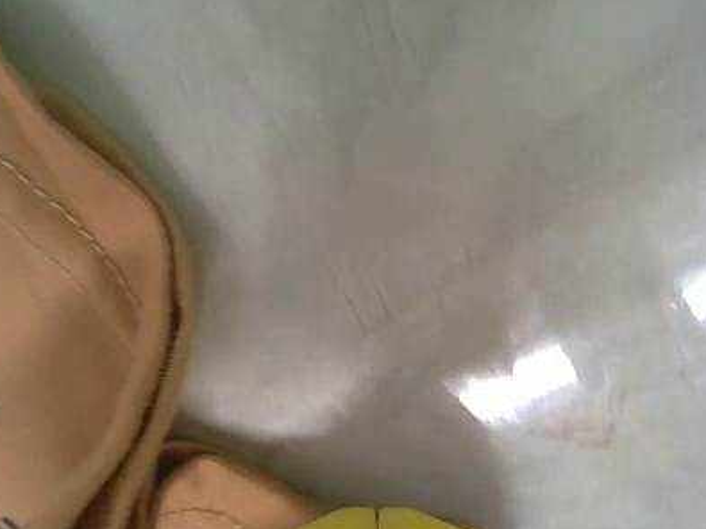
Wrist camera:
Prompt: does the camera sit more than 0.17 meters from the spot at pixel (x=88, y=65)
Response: no

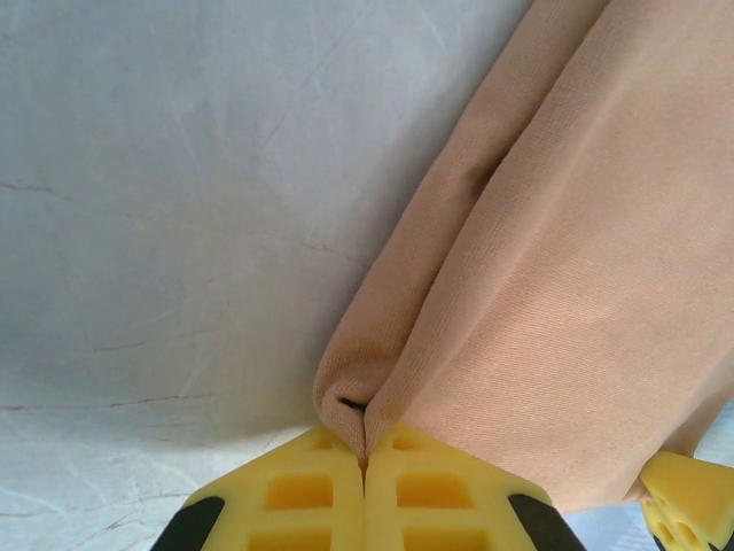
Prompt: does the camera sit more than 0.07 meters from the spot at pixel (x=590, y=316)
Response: yes

